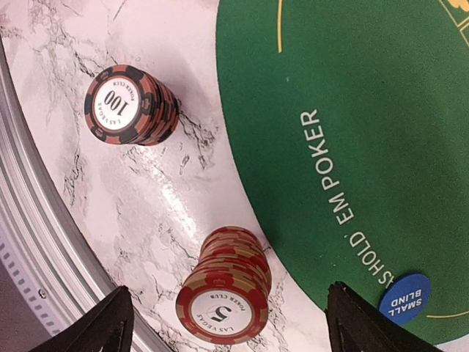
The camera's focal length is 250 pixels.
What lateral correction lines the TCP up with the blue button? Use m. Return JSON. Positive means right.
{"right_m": 0.131}
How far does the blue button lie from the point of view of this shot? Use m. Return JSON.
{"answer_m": 0.141}
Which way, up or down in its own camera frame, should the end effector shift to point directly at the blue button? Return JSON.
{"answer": "down"}
